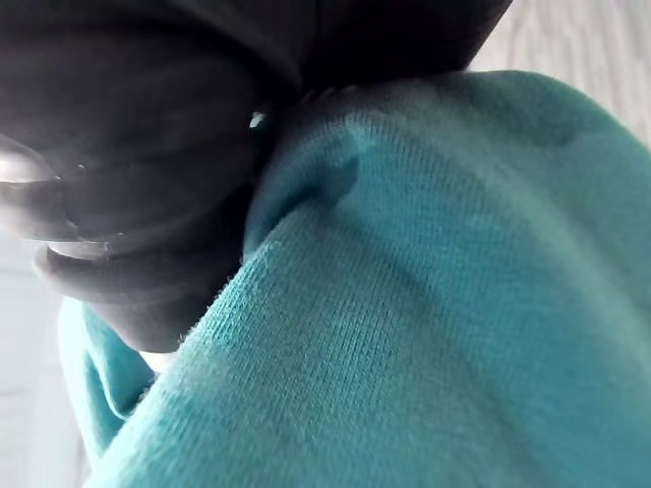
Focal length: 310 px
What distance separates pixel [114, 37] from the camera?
Approximately 0.040 meters
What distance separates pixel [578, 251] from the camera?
Approximately 0.063 meters
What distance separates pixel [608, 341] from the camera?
Approximately 0.056 meters
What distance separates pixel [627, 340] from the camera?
Approximately 0.058 meters
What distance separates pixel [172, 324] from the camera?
Approximately 0.068 meters
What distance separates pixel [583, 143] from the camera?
Approximately 0.074 meters
